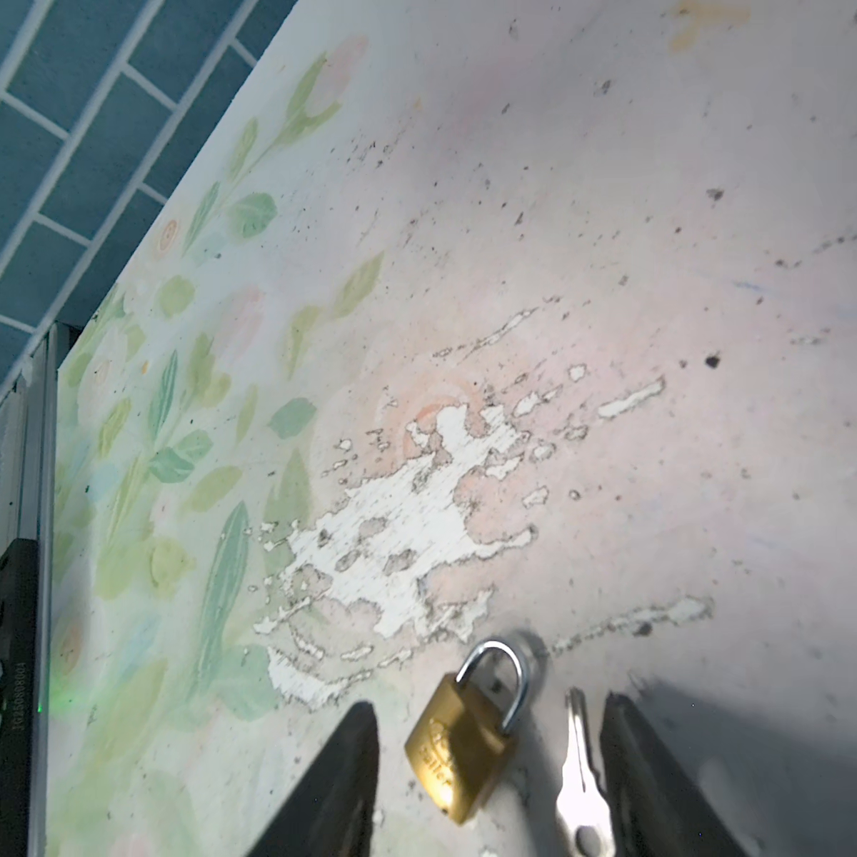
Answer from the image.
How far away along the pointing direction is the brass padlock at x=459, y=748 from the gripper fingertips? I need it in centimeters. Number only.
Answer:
0.5
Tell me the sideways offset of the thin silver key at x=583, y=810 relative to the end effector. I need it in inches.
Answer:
right by 0.8
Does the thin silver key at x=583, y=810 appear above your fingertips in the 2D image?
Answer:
no
